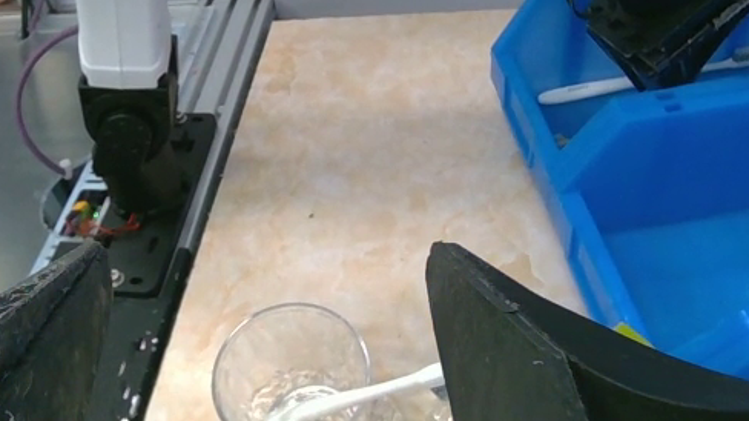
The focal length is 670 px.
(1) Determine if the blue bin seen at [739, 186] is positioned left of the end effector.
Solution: No
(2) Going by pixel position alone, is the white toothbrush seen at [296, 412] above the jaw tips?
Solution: No.
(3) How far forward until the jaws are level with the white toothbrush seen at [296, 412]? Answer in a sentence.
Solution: The approach-axis offset between the TCP and the white toothbrush seen at [296, 412] is 5.1 cm.
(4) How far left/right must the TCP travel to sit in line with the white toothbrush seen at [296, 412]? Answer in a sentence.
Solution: Centering the tool tip on the white toothbrush seen at [296, 412] calls for a sideways translation of 0.8 cm to the right.
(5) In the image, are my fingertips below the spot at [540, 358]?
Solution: No.
